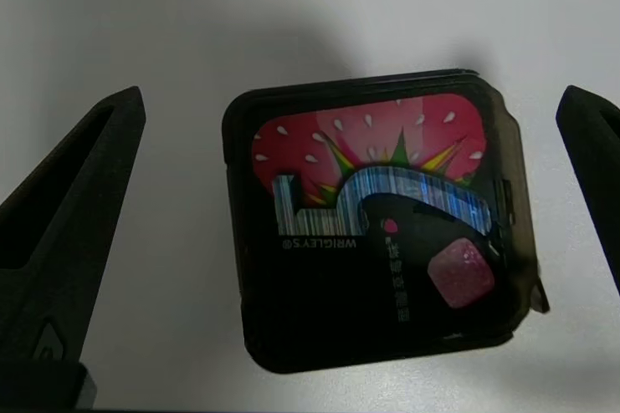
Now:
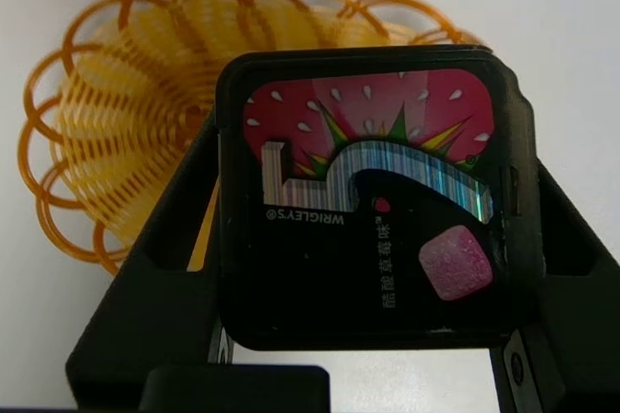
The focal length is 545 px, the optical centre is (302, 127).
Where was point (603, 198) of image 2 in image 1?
out of view
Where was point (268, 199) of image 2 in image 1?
moved
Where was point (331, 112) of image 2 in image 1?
moved
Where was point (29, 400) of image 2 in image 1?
out of view
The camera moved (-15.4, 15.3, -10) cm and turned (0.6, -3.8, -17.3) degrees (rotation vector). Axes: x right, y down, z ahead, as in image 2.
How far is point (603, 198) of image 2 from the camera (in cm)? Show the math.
Match in image 1: out of view, so can't triangulate
Estimated depth: about 25.0 cm
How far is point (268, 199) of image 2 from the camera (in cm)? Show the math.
Match in image 1: it moved, so can't triangulate
Estimated depth: about 8.7 cm
